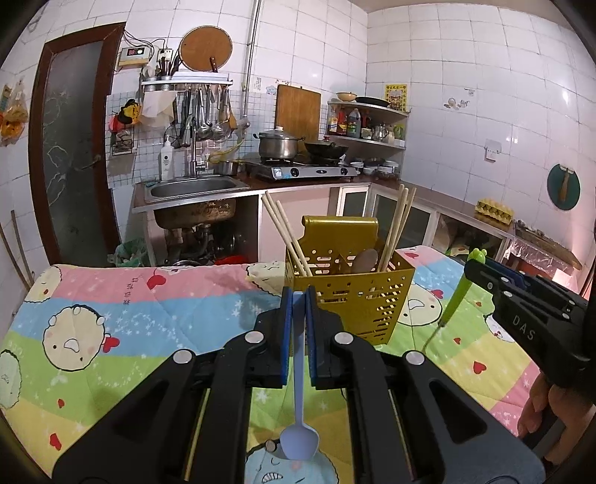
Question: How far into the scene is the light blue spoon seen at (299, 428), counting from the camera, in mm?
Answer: 141 mm.

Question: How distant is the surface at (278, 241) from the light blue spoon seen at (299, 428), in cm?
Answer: 123.2 cm.

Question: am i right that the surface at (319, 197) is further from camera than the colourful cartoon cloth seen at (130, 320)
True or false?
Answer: True.

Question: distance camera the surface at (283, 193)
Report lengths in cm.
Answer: 124.1 cm.

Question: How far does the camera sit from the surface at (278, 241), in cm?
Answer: 136.1 cm.

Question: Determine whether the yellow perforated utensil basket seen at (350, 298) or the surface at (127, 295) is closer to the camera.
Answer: The yellow perforated utensil basket seen at (350, 298).

